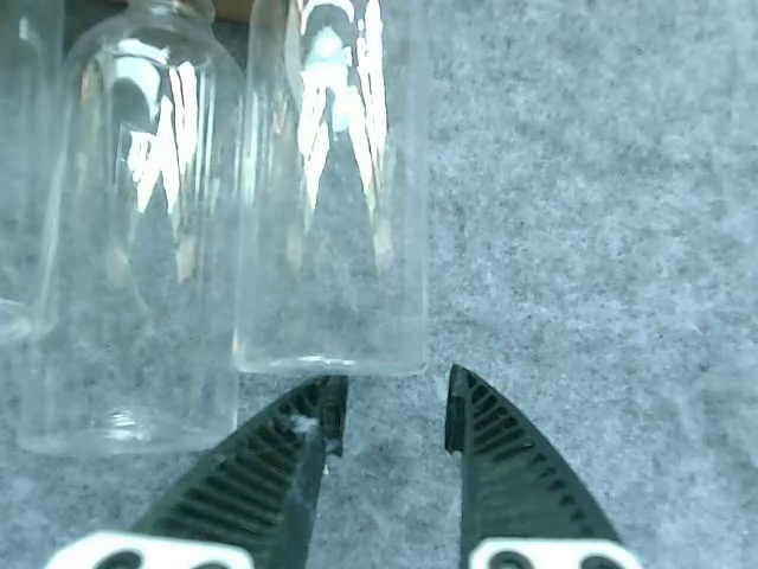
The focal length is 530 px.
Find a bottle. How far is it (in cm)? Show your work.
Position in the image: (133, 373)
Opposite edges: (47, 225), (236, 229)
Span in pixels = √((236 - 47)² + (229 - 225)²) = 189 px
True span ≈ 4.9 cm
Distance from the camera = focal length · true span / span in pixels = 530 · 4.9 / 189 = 13.7 cm
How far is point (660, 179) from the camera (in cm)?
14.4
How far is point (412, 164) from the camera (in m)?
0.14
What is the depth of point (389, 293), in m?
0.14
